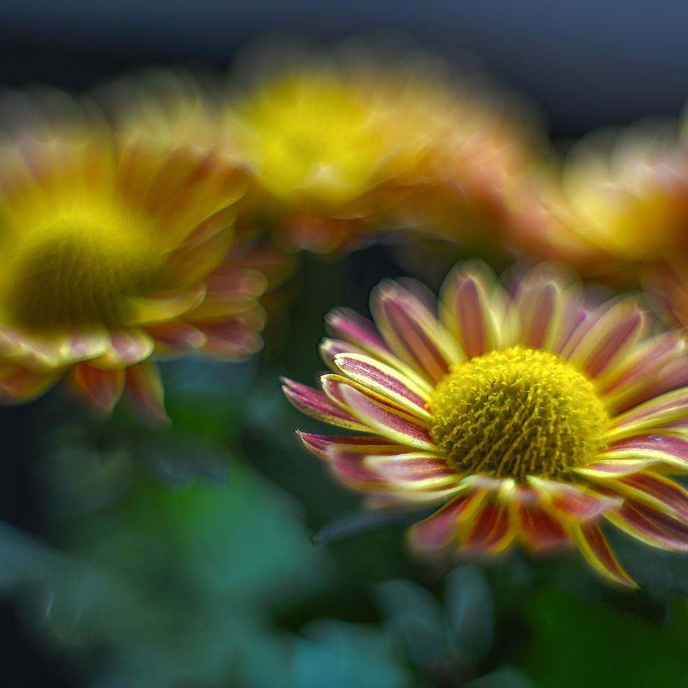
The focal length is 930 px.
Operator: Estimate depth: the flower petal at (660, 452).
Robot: 8.4 cm
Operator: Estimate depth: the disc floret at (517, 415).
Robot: 9.7 cm
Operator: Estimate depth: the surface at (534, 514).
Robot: 8.2 cm
